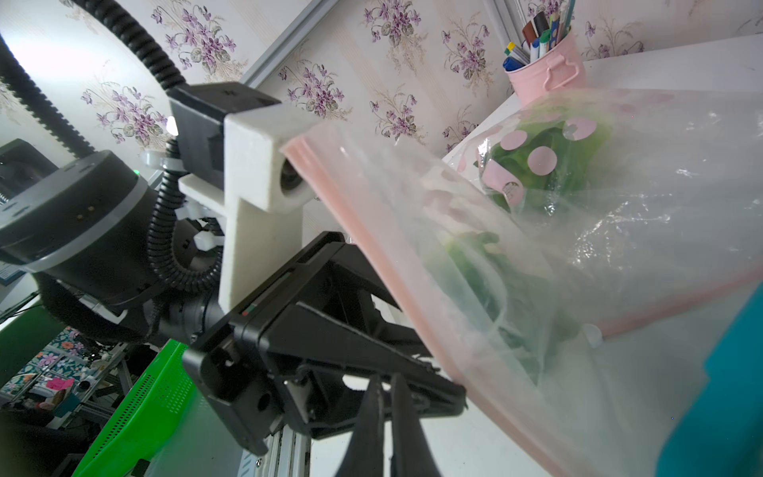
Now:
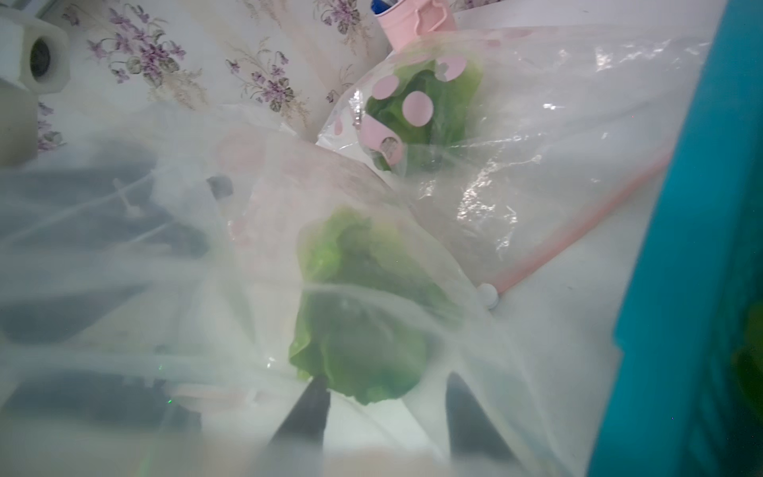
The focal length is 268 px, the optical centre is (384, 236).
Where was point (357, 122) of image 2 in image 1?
[481, 164]
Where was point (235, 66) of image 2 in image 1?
[376, 106]
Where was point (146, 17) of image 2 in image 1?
[325, 72]
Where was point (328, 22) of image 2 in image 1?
[456, 69]
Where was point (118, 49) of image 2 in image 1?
[304, 94]
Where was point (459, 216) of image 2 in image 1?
[570, 258]
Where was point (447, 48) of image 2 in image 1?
[577, 109]
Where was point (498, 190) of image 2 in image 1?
[616, 241]
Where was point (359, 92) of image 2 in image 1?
[488, 141]
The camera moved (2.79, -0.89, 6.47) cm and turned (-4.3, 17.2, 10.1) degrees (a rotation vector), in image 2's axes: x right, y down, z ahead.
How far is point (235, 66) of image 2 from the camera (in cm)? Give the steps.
Same point in image 1: (376, 106)
Lens distortion: small, but non-square pixels can throw off triangulation
Estimated depth ≈ 52.0 cm
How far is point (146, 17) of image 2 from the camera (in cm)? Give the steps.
Same point in image 1: (325, 72)
Lens distortion: small, but non-square pixels can throw off triangulation
Estimated depth ≈ 43.8 cm
